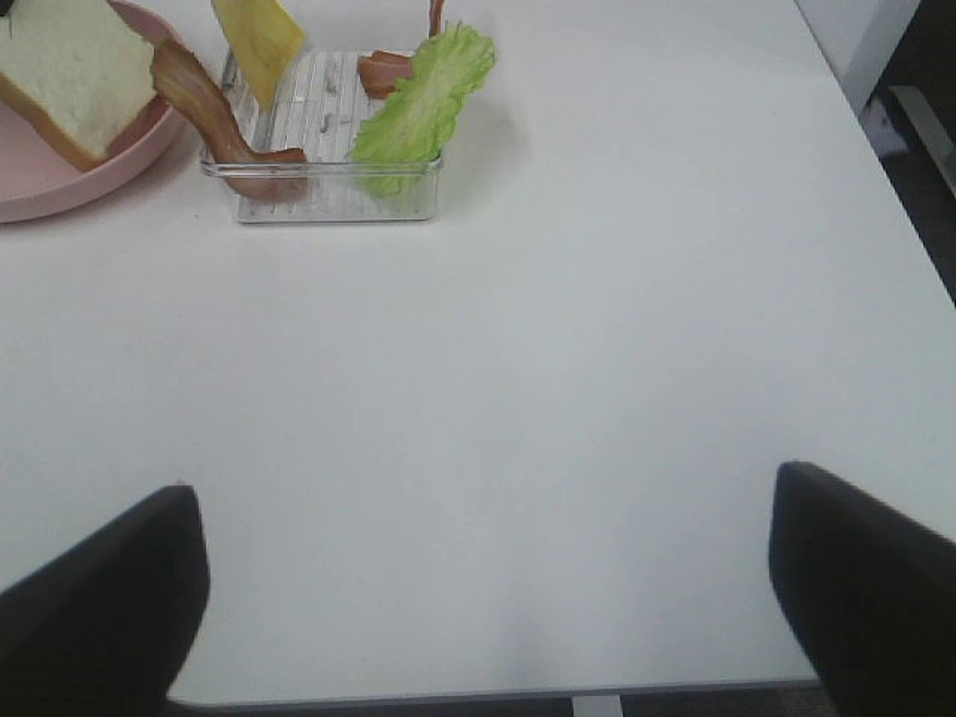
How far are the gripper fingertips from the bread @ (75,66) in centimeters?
44.7
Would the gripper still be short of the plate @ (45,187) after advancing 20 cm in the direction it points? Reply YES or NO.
YES
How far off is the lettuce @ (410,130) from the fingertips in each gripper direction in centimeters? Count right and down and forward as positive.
(-3.2, -2.6, +34.9)
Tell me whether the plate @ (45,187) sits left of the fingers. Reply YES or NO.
YES
